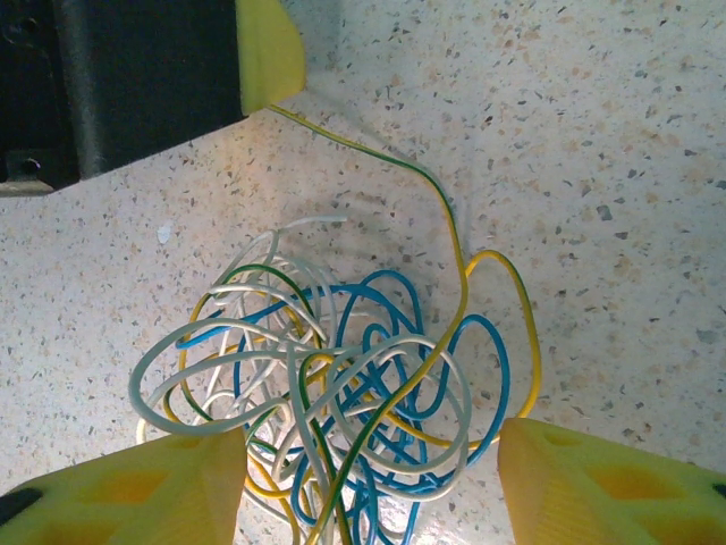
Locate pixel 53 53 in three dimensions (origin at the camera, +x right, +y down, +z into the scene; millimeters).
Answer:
(-61, -44, 86)

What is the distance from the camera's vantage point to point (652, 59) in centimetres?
12.2

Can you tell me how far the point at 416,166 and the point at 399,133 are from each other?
1.4 cm

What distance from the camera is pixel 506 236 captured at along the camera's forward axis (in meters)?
0.134

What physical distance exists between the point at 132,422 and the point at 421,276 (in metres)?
0.140

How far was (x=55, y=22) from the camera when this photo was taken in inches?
3.31

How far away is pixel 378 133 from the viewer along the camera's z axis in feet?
0.504

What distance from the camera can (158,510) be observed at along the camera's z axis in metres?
0.060

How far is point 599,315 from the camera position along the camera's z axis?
122mm

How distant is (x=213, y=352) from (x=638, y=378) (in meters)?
0.144

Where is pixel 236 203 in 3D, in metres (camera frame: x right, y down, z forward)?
(-0.051, -0.029, 0.175)

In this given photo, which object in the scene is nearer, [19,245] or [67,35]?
[67,35]

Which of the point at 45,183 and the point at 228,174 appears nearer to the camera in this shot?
the point at 45,183

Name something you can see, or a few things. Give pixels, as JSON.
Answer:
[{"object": "cables", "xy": [340, 386]}]

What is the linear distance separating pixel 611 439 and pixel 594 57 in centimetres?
10.8

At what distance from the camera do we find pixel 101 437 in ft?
0.635

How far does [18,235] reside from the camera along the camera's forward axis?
0.758ft

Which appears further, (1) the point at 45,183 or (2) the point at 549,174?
(2) the point at 549,174
